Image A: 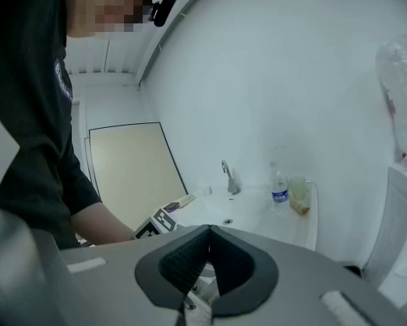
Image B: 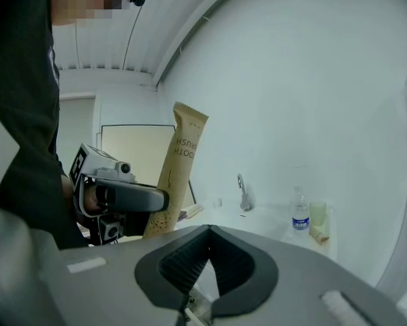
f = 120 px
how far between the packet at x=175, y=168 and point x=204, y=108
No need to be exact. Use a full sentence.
Going straight from the packet at x=175, y=168 to point x=204, y=108 covers 106 centimeters.

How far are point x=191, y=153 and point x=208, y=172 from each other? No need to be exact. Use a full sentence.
Between point x=191, y=153 and point x=208, y=172, the distance is 100 centimeters.

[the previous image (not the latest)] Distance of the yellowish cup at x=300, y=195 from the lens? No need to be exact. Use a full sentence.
The image puts the yellowish cup at x=300, y=195 at a depth of 43 centimeters.

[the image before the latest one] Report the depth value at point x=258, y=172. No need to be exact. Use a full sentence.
From the lens, point x=258, y=172 is about 72 centimeters away.

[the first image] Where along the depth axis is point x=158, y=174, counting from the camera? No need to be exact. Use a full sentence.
Point x=158, y=174 lies at roughly 137 centimeters from the camera.

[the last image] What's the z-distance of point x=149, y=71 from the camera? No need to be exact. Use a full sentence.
The camera depth at point x=149, y=71 is 170 centimeters.

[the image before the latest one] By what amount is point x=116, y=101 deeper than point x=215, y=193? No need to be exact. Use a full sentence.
The front-to-back separation from point x=215, y=193 back to point x=116, y=101 is 52 centimeters.

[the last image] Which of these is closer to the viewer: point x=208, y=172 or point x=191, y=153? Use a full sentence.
Weighing point x=208, y=172 against point x=191, y=153 for camera distance, the nearer is point x=191, y=153.

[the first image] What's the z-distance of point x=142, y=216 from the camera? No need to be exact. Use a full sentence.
Point x=142, y=216 appears at a camera distance of 115 centimeters.

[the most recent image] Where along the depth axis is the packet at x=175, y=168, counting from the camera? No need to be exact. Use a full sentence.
The camera's distance to the packet at x=175, y=168 comes out to 13 centimeters.

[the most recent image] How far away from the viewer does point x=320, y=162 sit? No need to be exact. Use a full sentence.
The estimated depth of point x=320, y=162 from the camera is 42 centimeters.

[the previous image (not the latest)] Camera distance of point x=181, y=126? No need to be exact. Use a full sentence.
Relative to the camera, point x=181, y=126 sits at a depth of 122 centimeters.

